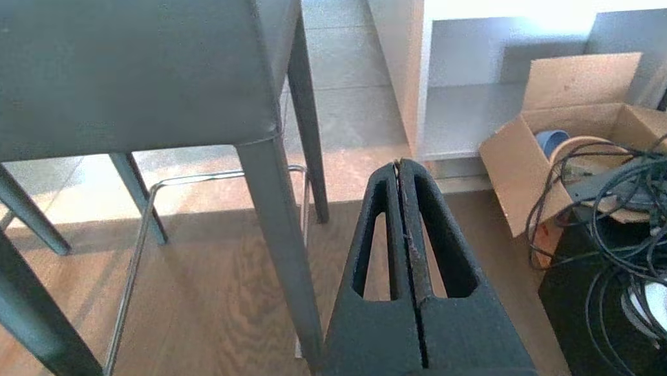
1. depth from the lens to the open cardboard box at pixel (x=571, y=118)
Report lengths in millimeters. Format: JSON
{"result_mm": 876}
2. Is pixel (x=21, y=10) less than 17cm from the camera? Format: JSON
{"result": false}
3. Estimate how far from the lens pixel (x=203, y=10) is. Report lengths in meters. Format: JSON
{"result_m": 0.293}
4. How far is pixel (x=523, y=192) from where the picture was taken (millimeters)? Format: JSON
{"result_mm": 743}
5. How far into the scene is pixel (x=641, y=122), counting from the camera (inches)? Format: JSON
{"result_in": 31.7}
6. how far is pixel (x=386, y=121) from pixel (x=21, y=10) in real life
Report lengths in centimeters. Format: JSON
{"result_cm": 106.7}
